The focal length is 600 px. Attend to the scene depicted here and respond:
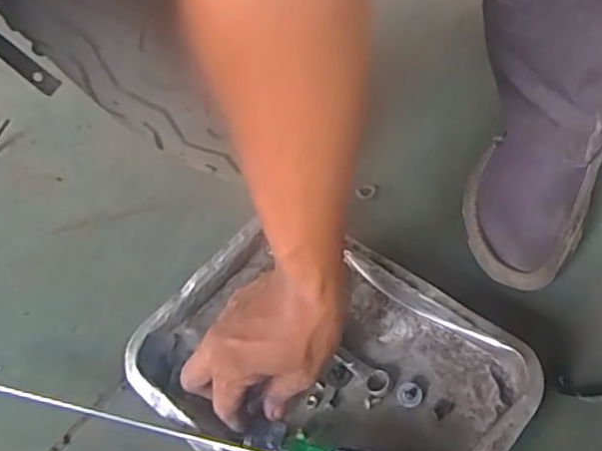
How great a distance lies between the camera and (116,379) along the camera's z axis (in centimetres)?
55.0

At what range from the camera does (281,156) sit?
0.32 m

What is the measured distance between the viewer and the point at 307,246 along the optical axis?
37.4 cm

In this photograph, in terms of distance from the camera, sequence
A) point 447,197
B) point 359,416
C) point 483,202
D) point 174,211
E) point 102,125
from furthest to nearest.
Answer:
point 102,125 > point 174,211 > point 447,197 > point 483,202 > point 359,416

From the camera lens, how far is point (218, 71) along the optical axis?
29.8 cm

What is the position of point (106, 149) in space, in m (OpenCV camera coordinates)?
(-0.215, -0.087, 0.771)

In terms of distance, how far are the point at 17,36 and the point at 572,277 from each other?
0.48 meters

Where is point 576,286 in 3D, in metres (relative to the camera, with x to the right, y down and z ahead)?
(0.242, 0.054, 0.489)

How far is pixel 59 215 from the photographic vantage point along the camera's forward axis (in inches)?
28.30

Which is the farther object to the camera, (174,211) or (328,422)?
(174,211)

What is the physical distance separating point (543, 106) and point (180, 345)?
1.193 feet

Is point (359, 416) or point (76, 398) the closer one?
point (359, 416)

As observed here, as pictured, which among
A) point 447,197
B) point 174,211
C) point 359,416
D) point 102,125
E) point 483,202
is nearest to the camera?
point 359,416

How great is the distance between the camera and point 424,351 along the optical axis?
474 mm

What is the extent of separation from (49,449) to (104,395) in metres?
0.05

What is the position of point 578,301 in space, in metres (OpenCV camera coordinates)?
(0.240, 0.066, 0.480)

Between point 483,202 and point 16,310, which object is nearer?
point 483,202

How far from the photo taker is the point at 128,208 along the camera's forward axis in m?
0.70

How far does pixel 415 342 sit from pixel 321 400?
8.7 centimetres

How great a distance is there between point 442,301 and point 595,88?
0.20m

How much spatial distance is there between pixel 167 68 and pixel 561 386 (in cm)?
36.1

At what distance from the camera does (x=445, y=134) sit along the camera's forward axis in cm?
63.9

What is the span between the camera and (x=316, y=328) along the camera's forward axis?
41.0 cm
